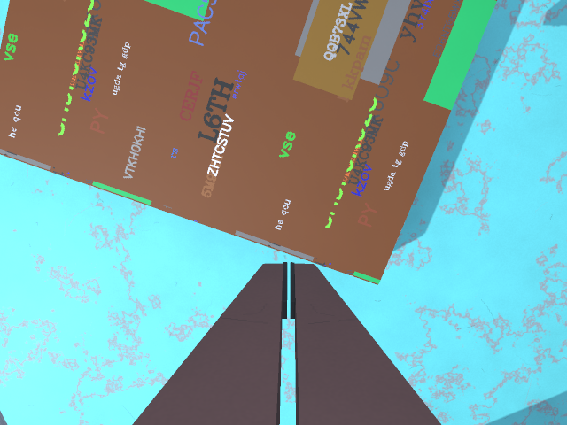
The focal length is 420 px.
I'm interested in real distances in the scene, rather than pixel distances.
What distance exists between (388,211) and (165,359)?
0.591ft

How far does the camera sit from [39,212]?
27.2cm

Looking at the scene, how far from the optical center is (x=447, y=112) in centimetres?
21.5

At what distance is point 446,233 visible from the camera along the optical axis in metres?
0.263

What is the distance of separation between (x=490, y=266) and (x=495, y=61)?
0.123 meters

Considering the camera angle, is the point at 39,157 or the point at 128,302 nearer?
the point at 39,157

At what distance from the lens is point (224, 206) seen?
0.751ft

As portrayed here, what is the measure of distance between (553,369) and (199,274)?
23.9cm

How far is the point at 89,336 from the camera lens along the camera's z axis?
287 millimetres

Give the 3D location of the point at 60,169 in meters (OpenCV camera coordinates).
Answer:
(-0.120, -0.023, 0.229)

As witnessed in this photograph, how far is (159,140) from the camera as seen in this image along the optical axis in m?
0.223

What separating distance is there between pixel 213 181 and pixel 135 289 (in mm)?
104

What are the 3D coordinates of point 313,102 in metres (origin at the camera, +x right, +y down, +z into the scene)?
(0.015, -0.056, 0.216)

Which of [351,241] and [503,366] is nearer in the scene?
[351,241]

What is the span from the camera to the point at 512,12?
0.237 meters

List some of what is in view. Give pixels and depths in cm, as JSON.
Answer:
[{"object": "book", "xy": [244, 110], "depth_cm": 21.9}]

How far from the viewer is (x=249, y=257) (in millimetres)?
271
